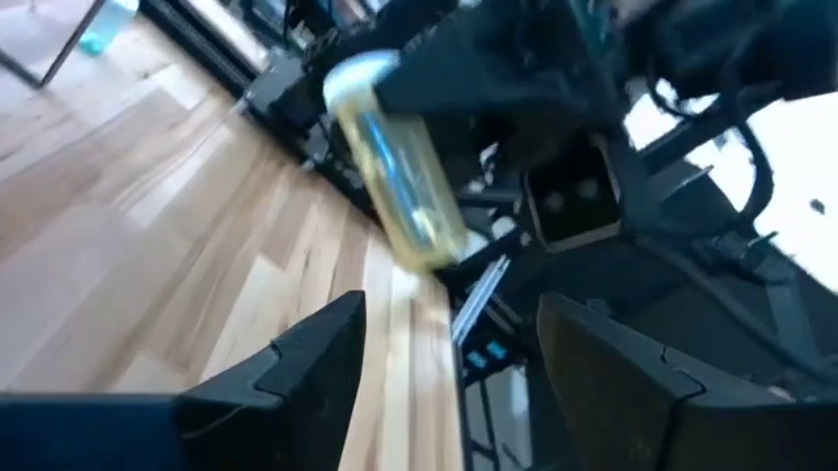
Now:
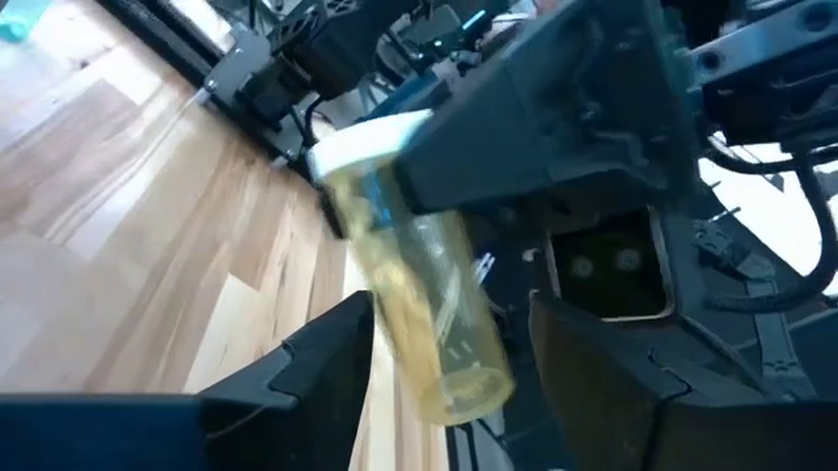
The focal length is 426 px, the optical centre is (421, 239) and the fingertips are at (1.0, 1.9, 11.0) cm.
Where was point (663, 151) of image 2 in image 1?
[582, 81]
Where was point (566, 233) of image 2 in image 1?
[536, 169]
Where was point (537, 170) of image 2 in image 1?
[482, 94]
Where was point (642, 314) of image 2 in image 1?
[601, 226]
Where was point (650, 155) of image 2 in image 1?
[572, 84]
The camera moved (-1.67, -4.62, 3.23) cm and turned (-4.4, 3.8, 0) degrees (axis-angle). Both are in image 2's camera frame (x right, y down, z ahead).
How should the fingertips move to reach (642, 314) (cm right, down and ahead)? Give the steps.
Match in image 1: (601, 226)
Lens distortion: small
Corrected for the turn = (601, 226) rotated by (4.4, -3.8, 0) degrees = (569, 194)
Disparity in y = 194 - 314 = -120 px
Pixels from centre = 194 - 239 = -45 px
Depth = (focal length * move down - pixels from centre * move ahead) / disparity = (426 * (-4.62) - (-45) * 3.23) / (-120) = (-1968.12 - (-145.35)) / (-120) = -1822.77 / (-120) = 15.2 cm
Right of the camera = (x - centre x) * depth / focal length = (642 - 421) * 15.2 / 426 = 7.9 cm
Down from the camera = (y - centre y) * depth / focal length = (314 - 239) * 15.2 / 426 = 2.7 cm
Offset = (right, down, depth) - fingertips = (7.9, 2.7, 15.2) - (1.0, 1.9, 11.0) = (6.9, 0.8, 4.2) cm
Between the fingers? no
